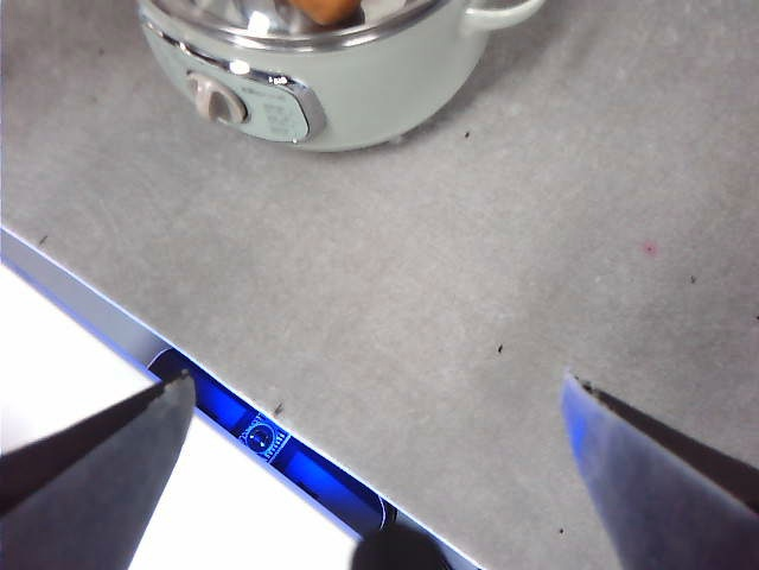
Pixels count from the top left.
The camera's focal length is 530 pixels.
Q: in the gripper's frame, how should the end effector translate to align with the pot located at <288, 80>?
A: 0.06 meters right; 0.07 meters up
B: 0.06 meters left; 0.07 meters up
C: 0.06 meters right; 0.07 meters down
D: 0.06 meters left; 0.07 meters down
Answer: B
Report the distance the pot located at <288, 80> lies ahead of the fingertips along the gripper's heading.
A: 0.10 meters
B: 0.21 meters
C: 0.97 meters
D: 0.45 meters
Answer: B
